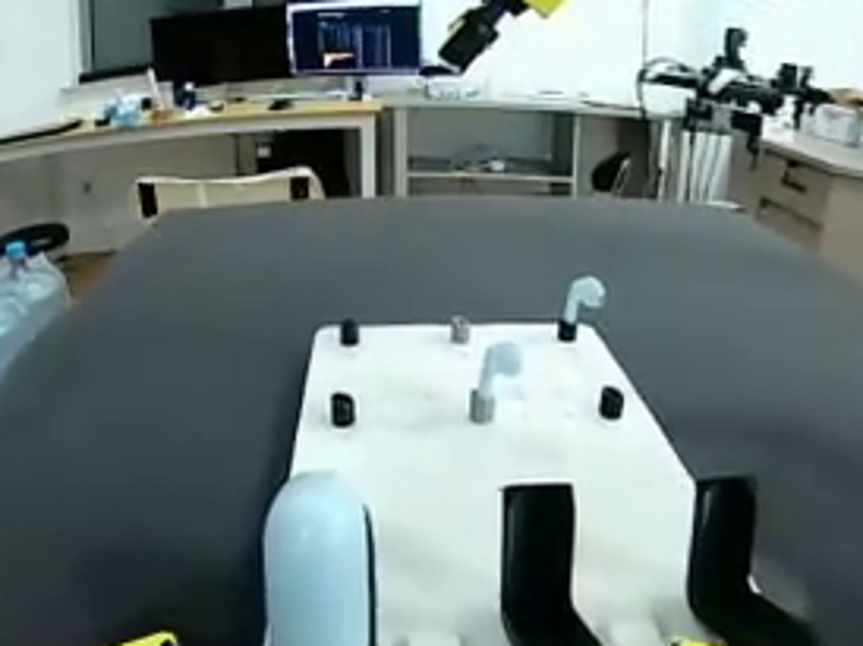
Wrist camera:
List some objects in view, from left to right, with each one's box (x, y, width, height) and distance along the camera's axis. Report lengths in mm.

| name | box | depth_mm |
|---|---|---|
| computer monitor | [151, 6, 139, 79] | 2308 |
| light blue hook | [469, 340, 54, 82] | 280 |

